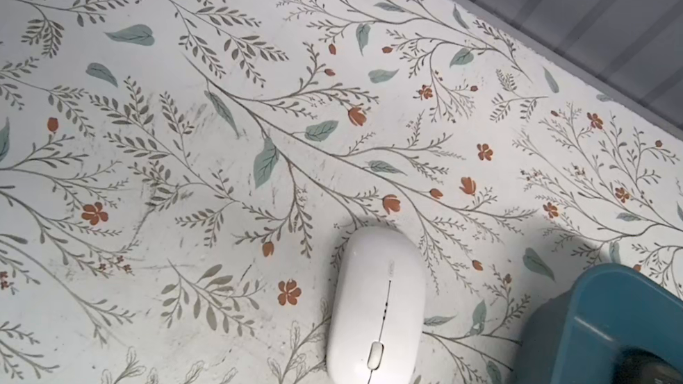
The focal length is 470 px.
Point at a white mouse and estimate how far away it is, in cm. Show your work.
Pixel: (376, 328)
Opposite edges: (333, 307), (423, 322)
Span in the image = sqrt((423 - 333)**2 + (322 - 307)**2) = 91 px
Actual span ~ 5.8 cm
Depth = focal length * actual span / span in the image = 470 * 5.8 / 91 = 30.0 cm
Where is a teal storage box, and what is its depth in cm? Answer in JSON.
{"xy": [617, 313], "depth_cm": 35.1}
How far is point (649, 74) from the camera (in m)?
0.494
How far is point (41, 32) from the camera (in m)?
0.317
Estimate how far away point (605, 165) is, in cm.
44.2
